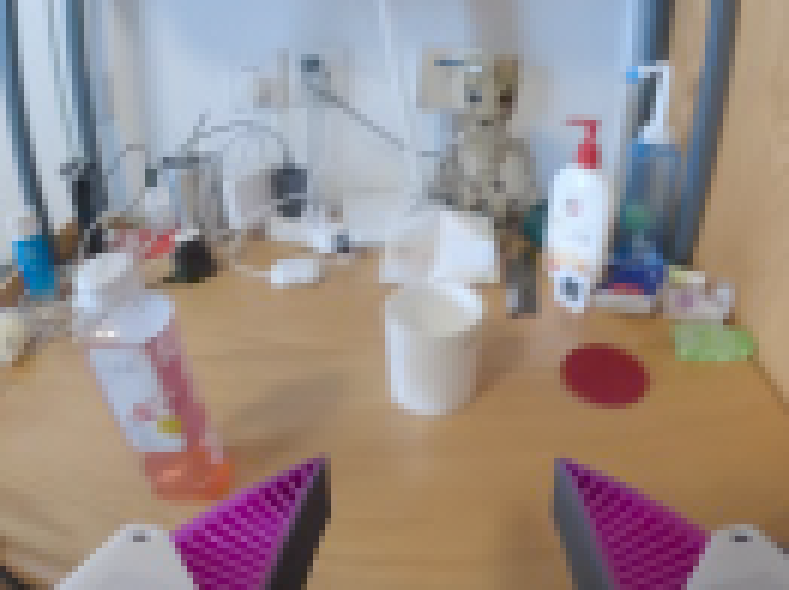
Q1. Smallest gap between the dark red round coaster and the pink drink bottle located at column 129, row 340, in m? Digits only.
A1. 0.293

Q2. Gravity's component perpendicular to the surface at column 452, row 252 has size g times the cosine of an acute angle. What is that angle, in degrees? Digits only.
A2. 69

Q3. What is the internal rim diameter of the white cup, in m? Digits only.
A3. 0.070

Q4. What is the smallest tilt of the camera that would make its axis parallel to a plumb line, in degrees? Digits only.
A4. 56

